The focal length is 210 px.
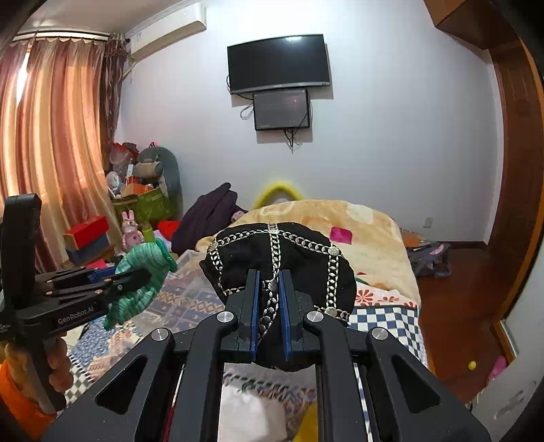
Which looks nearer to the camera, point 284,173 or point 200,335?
point 200,335

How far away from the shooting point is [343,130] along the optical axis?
132.0 centimetres

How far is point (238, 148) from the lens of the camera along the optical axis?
155.9 cm

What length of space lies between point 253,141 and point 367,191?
94.3cm

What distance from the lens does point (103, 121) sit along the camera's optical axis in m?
1.406

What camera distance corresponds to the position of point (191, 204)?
1.860m

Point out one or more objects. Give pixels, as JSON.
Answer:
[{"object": "black chain-trimmed hat", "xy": [282, 258]}]

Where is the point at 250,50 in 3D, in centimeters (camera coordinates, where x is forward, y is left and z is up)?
(114.6, 11.7, 129.1)

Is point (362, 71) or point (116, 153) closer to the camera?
point (362, 71)

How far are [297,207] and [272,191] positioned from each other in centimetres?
78.7

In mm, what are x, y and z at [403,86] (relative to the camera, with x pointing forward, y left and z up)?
(1040, -1010, 1022)

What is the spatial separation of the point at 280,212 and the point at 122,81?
2279mm

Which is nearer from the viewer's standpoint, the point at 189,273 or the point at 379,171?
the point at 189,273

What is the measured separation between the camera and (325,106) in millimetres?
1280

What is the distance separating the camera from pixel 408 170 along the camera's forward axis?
1292 millimetres

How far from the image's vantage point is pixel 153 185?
1.644m

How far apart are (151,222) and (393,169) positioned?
1911 mm

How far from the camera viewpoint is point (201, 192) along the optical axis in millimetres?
1790
